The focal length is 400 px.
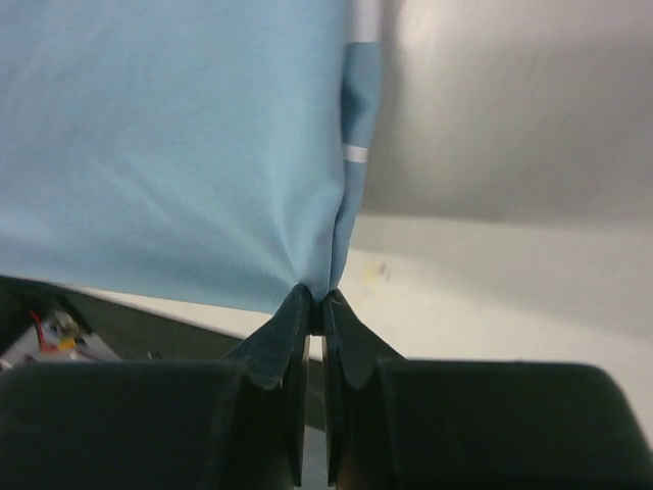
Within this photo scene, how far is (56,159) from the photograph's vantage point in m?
0.212

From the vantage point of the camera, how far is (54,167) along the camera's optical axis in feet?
0.709

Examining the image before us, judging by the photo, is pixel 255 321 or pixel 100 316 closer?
pixel 255 321

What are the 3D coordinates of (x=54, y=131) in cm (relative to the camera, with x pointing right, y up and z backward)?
(-13.6, 5.7, -20.1)

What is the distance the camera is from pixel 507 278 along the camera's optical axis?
16.3cm

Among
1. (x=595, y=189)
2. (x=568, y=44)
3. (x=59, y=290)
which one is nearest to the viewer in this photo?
(x=568, y=44)

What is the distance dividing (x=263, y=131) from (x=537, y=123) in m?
0.094

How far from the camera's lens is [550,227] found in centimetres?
13.9

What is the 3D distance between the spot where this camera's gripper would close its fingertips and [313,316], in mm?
17

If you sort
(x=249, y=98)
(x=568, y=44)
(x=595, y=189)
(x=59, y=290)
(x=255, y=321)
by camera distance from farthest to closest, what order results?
(x=59, y=290) > (x=255, y=321) > (x=249, y=98) > (x=595, y=189) > (x=568, y=44)

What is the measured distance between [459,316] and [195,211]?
0.137 metres

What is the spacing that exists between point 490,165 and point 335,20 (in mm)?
67

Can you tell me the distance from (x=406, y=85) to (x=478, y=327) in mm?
122

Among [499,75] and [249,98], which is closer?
[499,75]

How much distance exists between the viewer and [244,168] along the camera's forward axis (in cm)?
16.9

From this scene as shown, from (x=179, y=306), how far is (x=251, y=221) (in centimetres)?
17.3

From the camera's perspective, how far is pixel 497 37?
4.15 inches

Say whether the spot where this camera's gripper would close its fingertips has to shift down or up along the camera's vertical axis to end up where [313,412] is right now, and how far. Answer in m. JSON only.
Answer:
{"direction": "down", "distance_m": 0.135}

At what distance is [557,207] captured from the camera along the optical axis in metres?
0.133

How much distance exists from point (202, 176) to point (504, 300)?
5.69 inches

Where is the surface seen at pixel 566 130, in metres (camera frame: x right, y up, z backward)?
(0.070, 0.033, -0.115)

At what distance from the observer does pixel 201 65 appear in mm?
145

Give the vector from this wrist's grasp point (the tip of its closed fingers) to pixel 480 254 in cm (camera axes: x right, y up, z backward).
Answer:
(6.5, 1.4, -1.1)

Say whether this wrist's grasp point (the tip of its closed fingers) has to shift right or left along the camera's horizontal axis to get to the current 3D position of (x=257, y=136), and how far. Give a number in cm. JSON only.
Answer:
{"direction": "left", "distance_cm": 2.3}

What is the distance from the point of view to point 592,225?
132 mm

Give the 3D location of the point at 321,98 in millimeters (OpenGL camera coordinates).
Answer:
(-1, 48, -133)
